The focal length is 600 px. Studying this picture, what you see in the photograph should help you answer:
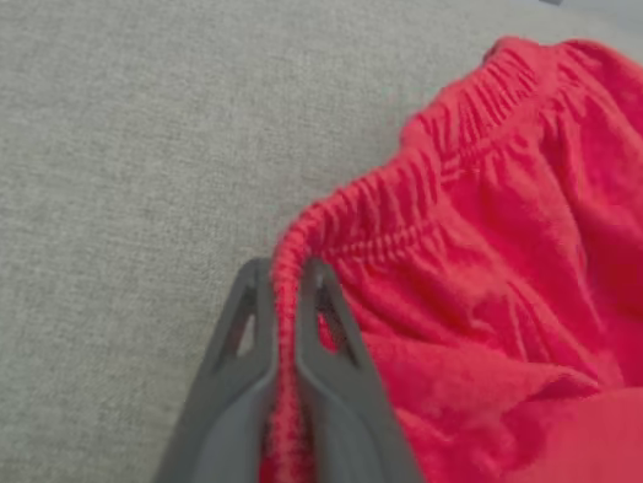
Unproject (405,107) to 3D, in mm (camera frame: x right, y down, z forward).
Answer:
(32, -51, 231)

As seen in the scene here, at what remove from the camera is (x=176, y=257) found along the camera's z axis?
16.7cm

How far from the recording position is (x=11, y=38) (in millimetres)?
195

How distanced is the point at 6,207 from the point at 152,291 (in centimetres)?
4.7

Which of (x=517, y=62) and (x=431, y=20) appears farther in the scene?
(x=431, y=20)

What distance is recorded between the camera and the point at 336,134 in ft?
0.694

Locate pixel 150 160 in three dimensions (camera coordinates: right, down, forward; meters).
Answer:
(-0.053, -0.025, 0.183)

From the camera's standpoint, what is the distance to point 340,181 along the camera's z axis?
199 mm

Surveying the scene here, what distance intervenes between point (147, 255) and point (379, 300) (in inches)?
2.65

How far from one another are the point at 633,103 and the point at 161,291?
149 mm

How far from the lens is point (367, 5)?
0.885ft

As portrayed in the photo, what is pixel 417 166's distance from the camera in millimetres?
147

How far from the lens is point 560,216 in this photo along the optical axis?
0.160 metres

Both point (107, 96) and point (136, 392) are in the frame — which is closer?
point (136, 392)

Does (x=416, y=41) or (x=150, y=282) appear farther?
(x=416, y=41)

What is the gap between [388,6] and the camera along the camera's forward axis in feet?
0.900

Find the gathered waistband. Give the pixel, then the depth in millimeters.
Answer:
(401, 182), 145 millimeters

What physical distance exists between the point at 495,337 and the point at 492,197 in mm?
37
